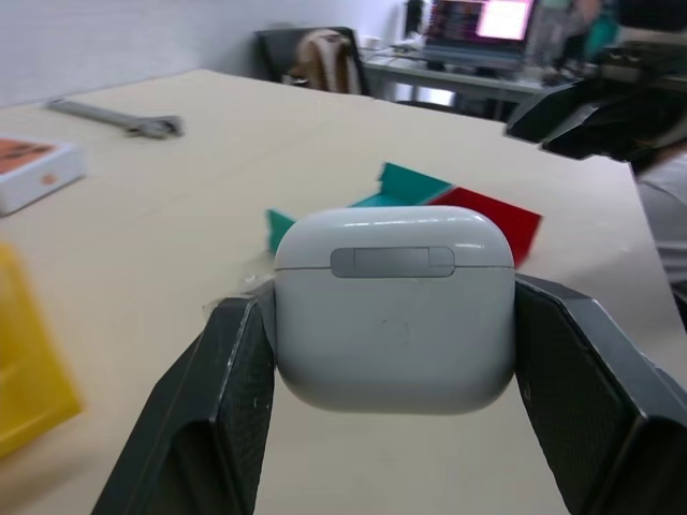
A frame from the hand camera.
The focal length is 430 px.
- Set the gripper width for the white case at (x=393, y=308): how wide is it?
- 5.0 cm.
